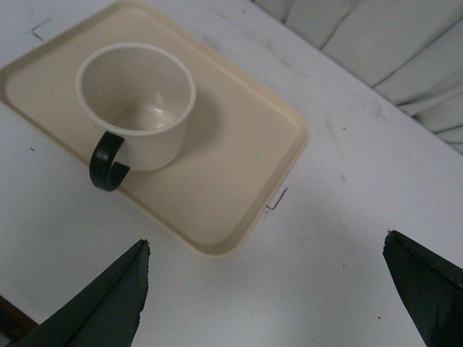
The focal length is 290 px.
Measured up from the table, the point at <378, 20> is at 96 mm.
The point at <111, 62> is 79 mm above the table.
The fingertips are 198 mm off the table.
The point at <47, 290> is 0 mm above the table.
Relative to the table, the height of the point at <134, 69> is 65 mm.
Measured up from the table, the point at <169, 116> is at 0 mm.
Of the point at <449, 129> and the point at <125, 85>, the point at <125, 85> is higher.
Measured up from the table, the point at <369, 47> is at 58 mm.
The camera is 294 mm above the table.
